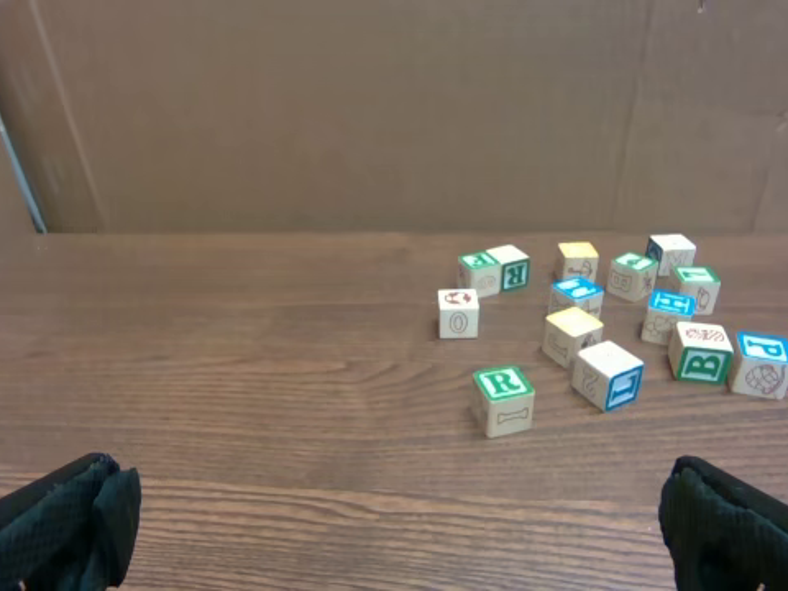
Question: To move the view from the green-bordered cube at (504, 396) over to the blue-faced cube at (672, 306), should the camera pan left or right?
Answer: Right.

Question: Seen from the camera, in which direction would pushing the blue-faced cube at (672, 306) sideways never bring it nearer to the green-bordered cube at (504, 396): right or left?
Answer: Right.

